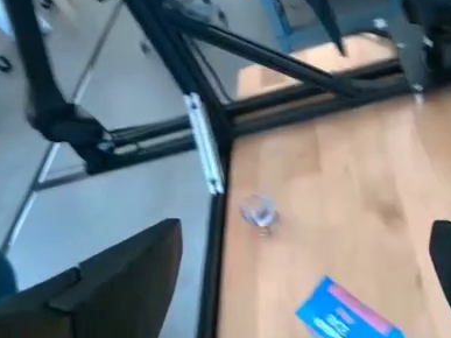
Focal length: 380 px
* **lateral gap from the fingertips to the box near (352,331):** right: 0.046 meters
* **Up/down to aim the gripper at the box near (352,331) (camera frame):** down
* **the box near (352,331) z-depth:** 0.274 meters
